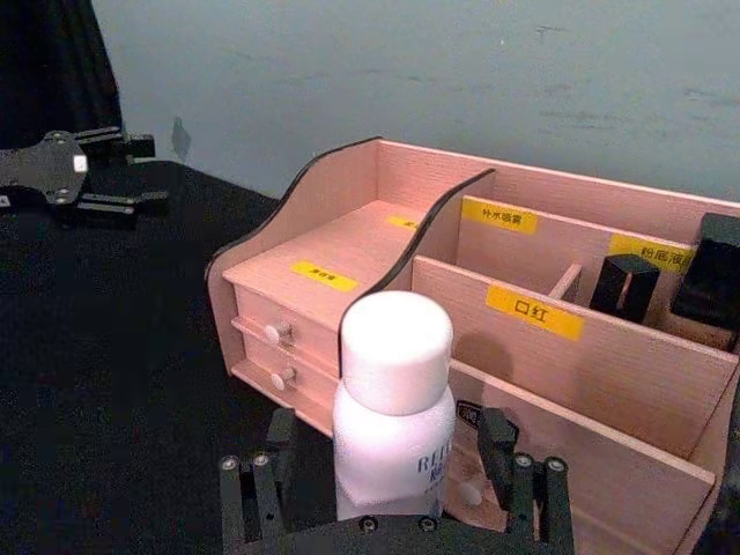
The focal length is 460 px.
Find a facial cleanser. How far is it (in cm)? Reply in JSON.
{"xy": [392, 428], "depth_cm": 14.3}
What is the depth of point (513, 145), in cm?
40.0
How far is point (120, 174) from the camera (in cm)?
76.1
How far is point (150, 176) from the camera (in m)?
0.750
